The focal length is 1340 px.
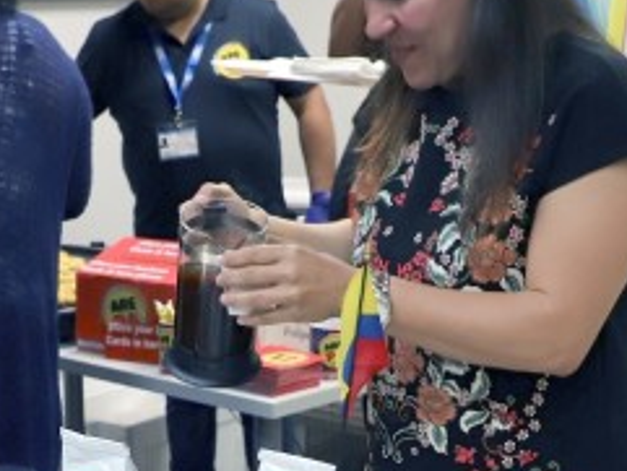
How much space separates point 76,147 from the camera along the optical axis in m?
2.06

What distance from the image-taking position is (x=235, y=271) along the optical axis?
1292mm

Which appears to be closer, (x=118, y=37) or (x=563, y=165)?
(x=563, y=165)

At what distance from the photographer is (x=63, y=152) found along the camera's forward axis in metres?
2.00

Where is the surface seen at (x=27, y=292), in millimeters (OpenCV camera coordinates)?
(-418, 84, 1935)

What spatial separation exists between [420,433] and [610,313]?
0.74ft

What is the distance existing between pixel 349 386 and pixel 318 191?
2.06m

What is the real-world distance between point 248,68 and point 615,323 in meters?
1.32

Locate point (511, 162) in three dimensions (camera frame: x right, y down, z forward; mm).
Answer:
(188, -70, 1320)

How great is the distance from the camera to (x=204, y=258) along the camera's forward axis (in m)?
2.26

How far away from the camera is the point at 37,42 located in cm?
191

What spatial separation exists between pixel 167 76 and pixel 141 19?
164 millimetres

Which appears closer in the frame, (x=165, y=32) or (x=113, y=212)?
(x=165, y=32)

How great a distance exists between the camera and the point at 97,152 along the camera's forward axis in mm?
4134

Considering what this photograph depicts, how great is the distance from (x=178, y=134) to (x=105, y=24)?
0.36 metres

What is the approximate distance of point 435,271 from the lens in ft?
4.52

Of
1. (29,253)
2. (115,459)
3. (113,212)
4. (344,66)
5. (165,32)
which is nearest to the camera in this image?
(115,459)

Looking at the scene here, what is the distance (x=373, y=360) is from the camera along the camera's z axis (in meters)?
1.39

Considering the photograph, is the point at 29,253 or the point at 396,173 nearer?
the point at 396,173

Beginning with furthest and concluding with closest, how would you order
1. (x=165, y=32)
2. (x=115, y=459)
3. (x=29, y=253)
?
(x=165, y=32) > (x=29, y=253) > (x=115, y=459)

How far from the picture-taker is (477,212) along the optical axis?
53.0 inches

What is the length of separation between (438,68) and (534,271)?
9.5 inches

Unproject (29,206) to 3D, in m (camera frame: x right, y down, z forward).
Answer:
(-0.41, -0.04, 1.91)
